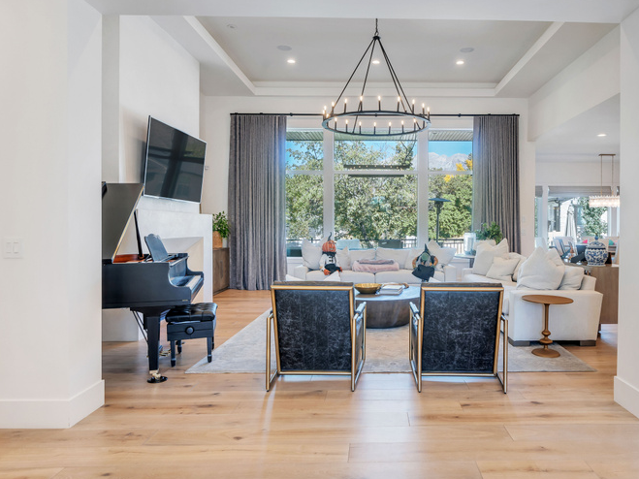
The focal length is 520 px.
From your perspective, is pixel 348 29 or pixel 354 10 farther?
pixel 348 29

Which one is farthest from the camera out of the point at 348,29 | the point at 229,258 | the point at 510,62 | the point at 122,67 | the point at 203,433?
the point at 229,258

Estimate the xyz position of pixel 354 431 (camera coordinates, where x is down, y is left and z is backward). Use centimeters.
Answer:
(110, -21, -295)

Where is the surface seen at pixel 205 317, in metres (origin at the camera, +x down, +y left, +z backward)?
(0.64, 0.91, -4.35)

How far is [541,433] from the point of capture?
278 centimetres

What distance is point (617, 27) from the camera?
16.7ft

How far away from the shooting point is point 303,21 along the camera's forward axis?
5908 mm

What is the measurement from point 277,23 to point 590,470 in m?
5.48

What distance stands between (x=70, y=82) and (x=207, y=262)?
4287 millimetres

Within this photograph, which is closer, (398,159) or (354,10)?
(354,10)

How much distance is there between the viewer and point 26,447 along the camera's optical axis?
296 cm

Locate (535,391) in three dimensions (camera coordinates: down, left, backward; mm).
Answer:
(1085, -1546, -3514)

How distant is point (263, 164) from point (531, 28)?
476 centimetres

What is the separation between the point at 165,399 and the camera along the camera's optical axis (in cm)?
365

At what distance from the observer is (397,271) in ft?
23.1

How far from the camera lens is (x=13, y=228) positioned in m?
3.24

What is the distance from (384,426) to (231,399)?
3.78ft

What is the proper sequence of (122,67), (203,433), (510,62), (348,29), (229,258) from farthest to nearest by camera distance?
1. (229,258)
2. (510,62)
3. (348,29)
4. (122,67)
5. (203,433)

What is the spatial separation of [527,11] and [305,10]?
1.42 meters

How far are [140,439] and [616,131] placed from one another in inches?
338

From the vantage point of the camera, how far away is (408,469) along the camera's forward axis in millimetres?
2441

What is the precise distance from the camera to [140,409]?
348 cm

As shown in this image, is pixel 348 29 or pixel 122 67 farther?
pixel 348 29
